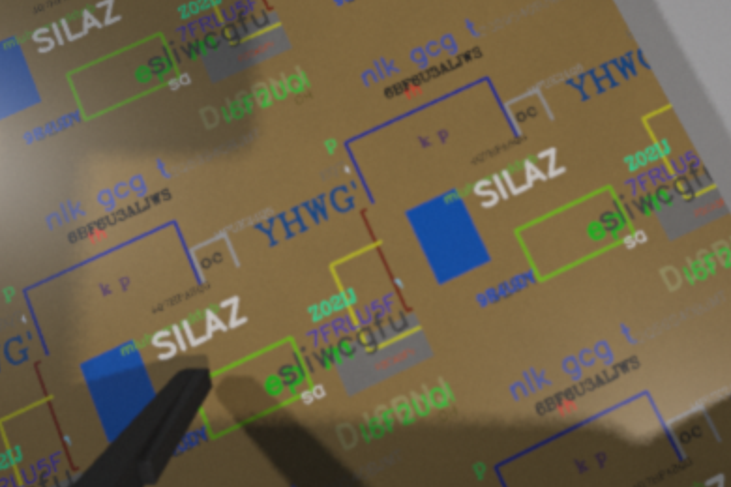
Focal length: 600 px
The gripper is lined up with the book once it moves 4 centimetres left and 3 centimetres up.
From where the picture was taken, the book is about 12 centimetres away.
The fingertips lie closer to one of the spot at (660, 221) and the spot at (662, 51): the spot at (660, 221).
